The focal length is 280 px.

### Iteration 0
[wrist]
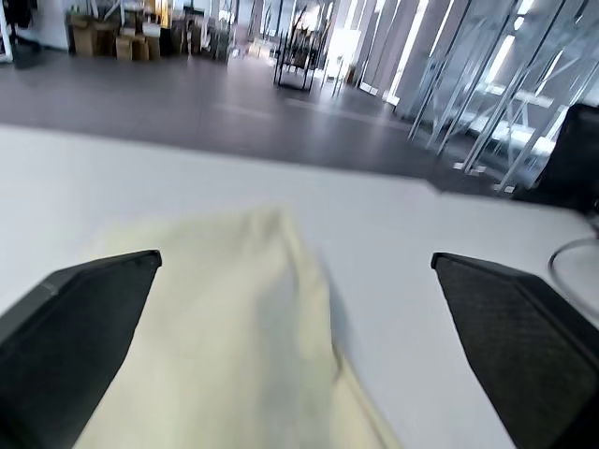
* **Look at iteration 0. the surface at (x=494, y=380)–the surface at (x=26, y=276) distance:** 0.251m

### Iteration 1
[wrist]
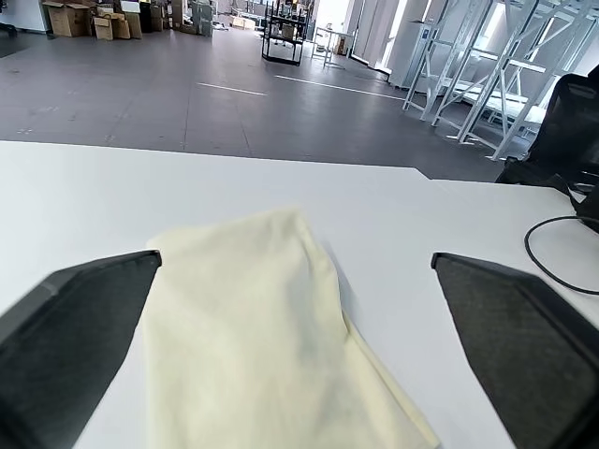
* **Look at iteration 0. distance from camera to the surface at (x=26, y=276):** 0.183m
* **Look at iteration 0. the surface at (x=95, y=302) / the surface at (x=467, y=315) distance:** 0.095m
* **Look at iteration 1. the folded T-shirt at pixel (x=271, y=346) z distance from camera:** 0.210m
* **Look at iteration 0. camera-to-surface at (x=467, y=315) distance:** 0.079m
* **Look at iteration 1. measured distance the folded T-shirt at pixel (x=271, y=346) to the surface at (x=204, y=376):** 0.049m
